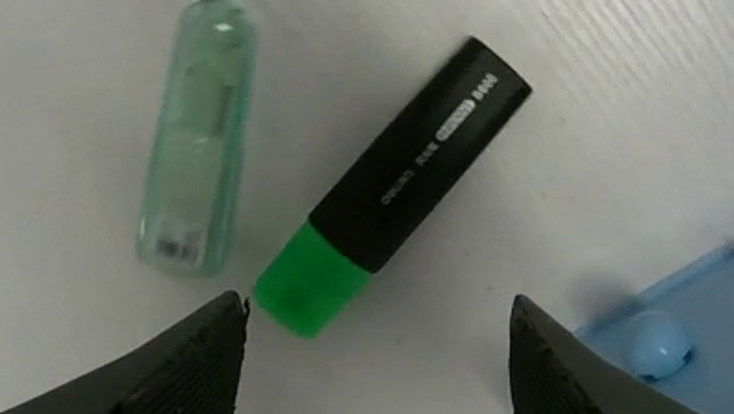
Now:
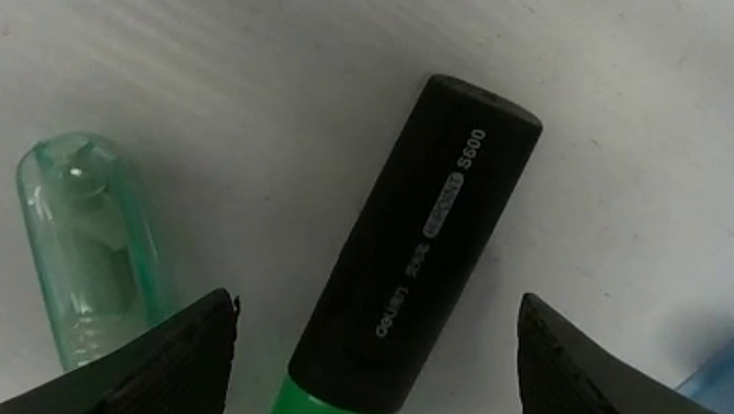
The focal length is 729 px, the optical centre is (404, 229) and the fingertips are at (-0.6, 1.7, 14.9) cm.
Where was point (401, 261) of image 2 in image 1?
[414, 154]
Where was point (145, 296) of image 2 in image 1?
[233, 128]
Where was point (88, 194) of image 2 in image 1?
[225, 41]
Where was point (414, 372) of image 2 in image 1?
[398, 242]
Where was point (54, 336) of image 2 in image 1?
[157, 138]
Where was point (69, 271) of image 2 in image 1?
[186, 93]
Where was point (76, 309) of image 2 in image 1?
[180, 122]
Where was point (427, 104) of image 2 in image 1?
[462, 52]
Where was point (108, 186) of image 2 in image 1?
[240, 42]
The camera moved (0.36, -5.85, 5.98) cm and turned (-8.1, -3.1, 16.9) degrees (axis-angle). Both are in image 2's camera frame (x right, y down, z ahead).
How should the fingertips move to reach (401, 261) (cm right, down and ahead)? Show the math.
In image 1: (414, 154)
Lens distortion: small
Without the rotation = (414, 154) rotated by (8.1, 3.1, -16.9) degrees = (416, 43)
Shift in y = 43 - 261 = -218 px
Pixels from centre = 43 - 229 = -186 px
Depth = (focal length * move down - pixels from centre * move ahead) / shift = (729 * (-5.85) - (-186) * 5.98) / (-218) = (-4264.65 - (-1112.28)) / (-218) = -3152.37 / (-218) = 14.5 cm
Right of the camera = (x - centre x) * depth / focal length = (401 - 404) * 14.5 / 729 = -0.1 cm
Down from the camera = (y - centre y) * depth / focal length = (261 - 229) * 14.5 / 729 = 0.6 cm
Offset = (right, down, depth) - fingertips = (-0.1, 0.6, 14.5) - (-0.6, 1.7, 14.9) = (0.5, -1.1, -0.4) cm
Between the fingers? maybe
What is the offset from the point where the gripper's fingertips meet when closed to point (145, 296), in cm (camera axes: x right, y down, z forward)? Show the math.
In image 1: (233, 128)
Lens distortion: small
Without the rotation = (233, 128) rotated by (8.1, 3.1, -16.9) degrees = (233, 73)
Shift in y = 73 - 296 = -223 px
Pixels from centre = 73 - 229 = -156 px
Depth = (focal length * move down - pixels from centre * move ahead) / shift = (729 * (-5.85) - (-156) * 5.98) / (-223) = (-4264.65 - (-932.88)) / (-223) = -3331.77 / (-223) = 14.9 cm
Right of the camera = (x - centre x) * depth / focal length = (145 - 404) * 14.9 / 729 = -5.3 cm
Down from the camera = (y - centre y) * depth / focal length = (296 - 229) * 14.9 / 729 = 1.4 cm
Offset = (right, down, depth) - fingertips = (-5.3, 1.4, 14.9) - (-0.6, 1.7, 14.9) = (-4.7, -0.3, 0.0) cm
Between the fingers? maybe
